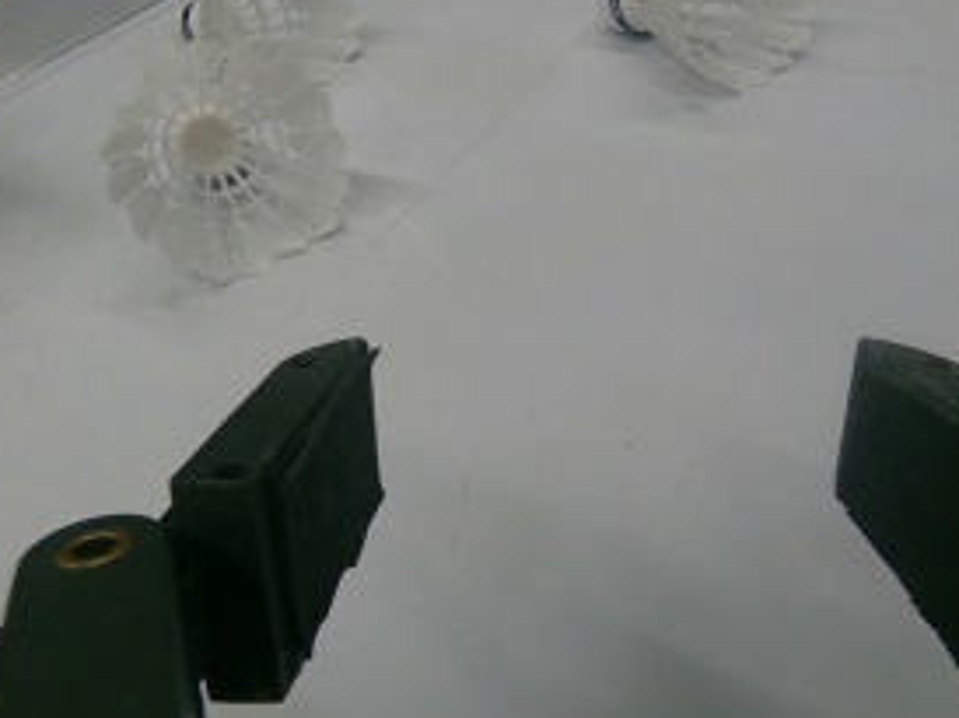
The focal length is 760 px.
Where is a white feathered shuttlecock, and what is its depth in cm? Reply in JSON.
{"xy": [715, 1], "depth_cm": 25.8}
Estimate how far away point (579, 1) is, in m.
0.33
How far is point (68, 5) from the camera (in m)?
0.42
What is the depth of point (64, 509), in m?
0.17
